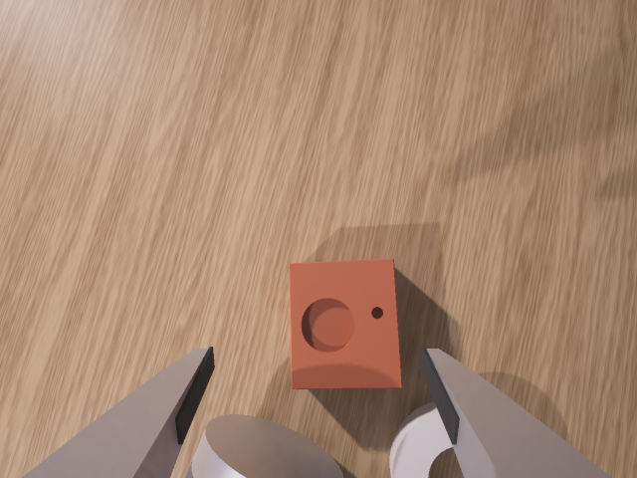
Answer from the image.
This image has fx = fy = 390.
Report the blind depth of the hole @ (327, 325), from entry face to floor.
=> 4 millimeters
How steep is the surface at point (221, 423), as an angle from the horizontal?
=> 90°
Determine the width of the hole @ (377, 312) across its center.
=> 6 millimeters
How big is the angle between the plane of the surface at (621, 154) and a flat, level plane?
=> 0°
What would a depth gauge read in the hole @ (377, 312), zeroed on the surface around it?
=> 5 millimeters
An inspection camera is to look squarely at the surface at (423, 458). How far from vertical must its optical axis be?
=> 0°
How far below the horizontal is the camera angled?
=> 78°
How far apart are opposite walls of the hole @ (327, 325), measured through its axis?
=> 27 millimeters
